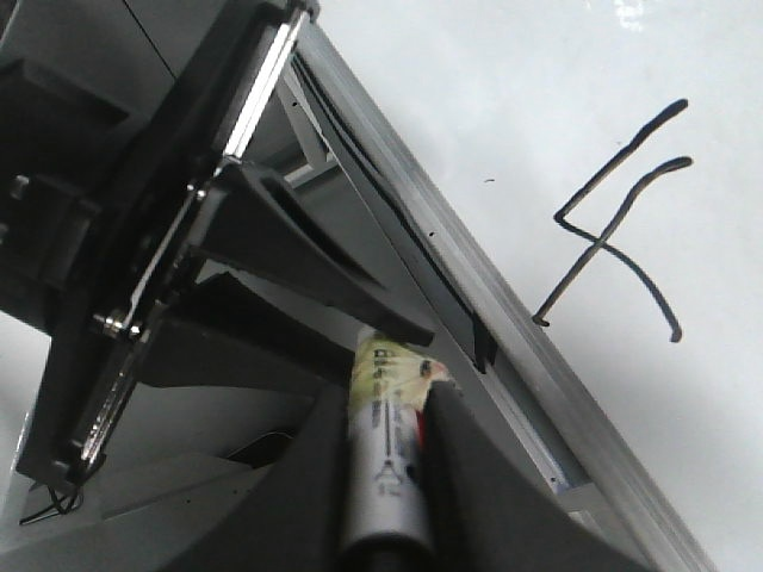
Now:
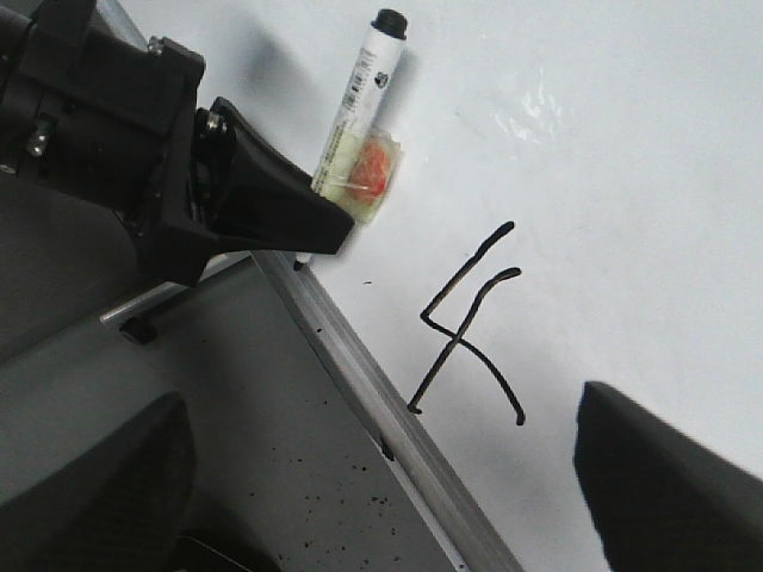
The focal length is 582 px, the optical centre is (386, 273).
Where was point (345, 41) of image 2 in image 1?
out of view
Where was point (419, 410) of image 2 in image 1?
[546, 322]
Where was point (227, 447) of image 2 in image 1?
hidden
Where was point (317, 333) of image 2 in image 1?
[430, 236]
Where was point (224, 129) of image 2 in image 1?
moved
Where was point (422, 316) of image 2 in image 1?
[556, 218]
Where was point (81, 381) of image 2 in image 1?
hidden
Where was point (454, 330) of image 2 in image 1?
[597, 233]
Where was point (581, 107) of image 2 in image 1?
out of view
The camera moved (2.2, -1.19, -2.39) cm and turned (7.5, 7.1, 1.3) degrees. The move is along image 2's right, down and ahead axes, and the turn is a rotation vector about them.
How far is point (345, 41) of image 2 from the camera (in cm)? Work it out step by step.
Match in image 1: out of view, so can't triangulate
Estimated depth ≈ 29.2 cm
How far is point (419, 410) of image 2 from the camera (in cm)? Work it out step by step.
Match in image 1: (546, 322)
Lens distortion: small
Without the rotation = (546, 322) rotated by (-7.5, -7.1, -1.3) degrees = (475, 395)
Disparity in x = 475 - 419 = 56 px
Pixels from centre = 475 - 386 = 89 px
Depth = (focal length × move right - pixels from centre × move ahead) / disparity = (582 × 2.2 - 89 × (-2.39)) / 56 = (1280.4 - (-212.71)) / 56 = 1493.11 / 56 = 26.7 cm
